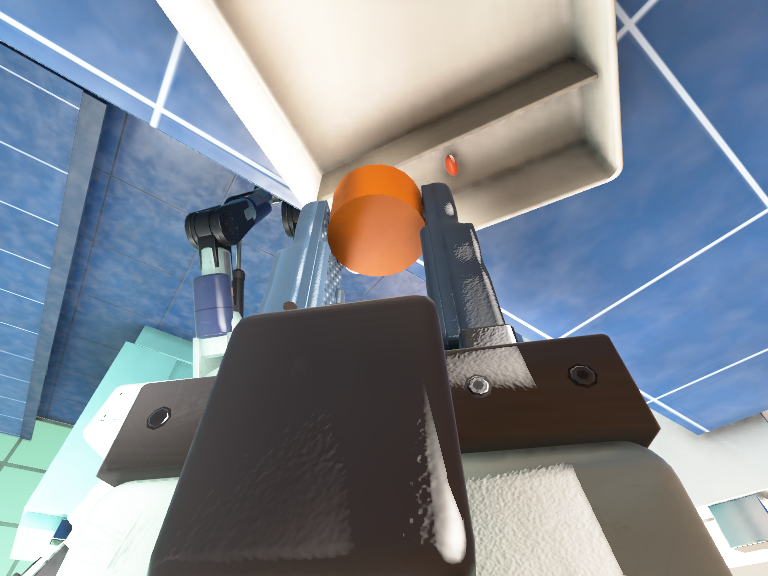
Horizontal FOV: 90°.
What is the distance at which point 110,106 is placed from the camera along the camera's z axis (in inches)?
40.10

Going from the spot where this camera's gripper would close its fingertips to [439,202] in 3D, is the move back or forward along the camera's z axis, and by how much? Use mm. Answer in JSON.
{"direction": "back", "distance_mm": 24}

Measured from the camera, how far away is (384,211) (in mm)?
131

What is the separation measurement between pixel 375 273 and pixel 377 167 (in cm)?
4.0

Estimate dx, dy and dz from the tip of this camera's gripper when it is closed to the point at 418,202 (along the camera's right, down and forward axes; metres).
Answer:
(0.014, -0.004, -0.017)

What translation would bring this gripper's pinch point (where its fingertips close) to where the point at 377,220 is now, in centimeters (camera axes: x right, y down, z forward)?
(0.0, 0.3, -2.2)

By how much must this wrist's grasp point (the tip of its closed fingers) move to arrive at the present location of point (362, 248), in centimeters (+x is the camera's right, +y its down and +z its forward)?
(-0.6, 1.2, -1.4)

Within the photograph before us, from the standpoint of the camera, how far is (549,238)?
0.315 m

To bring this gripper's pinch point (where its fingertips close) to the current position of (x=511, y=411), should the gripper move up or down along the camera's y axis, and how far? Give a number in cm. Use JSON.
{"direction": "down", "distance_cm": 4.7}

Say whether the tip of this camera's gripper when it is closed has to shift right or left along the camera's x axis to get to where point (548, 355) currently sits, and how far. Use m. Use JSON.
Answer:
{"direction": "right", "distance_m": 0.032}

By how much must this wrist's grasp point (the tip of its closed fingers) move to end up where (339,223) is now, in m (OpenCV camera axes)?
(-0.014, 0.004, -0.022)

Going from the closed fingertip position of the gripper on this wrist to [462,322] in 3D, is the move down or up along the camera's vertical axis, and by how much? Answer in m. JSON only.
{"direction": "down", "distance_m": 0.035}

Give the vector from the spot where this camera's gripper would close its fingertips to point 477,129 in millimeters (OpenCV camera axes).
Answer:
(54, -62, 60)

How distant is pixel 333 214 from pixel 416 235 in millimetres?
30

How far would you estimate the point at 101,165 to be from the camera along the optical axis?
1131 millimetres

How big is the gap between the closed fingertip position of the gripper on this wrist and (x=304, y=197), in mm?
95

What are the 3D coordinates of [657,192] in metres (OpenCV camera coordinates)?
(0.204, -0.071, 0.287)

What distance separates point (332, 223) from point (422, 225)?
3.1 centimetres

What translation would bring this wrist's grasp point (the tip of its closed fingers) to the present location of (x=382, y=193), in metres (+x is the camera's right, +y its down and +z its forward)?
(0.001, -0.005, -0.029)

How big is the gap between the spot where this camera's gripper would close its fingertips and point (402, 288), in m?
1.326
